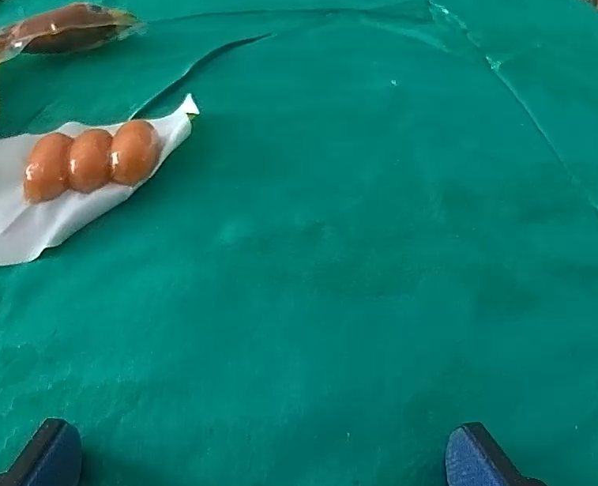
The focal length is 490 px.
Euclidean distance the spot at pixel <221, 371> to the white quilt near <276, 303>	not in frame
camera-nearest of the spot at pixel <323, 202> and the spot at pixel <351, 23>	the spot at pixel <323, 202>
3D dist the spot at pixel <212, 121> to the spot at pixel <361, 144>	6 centimetres
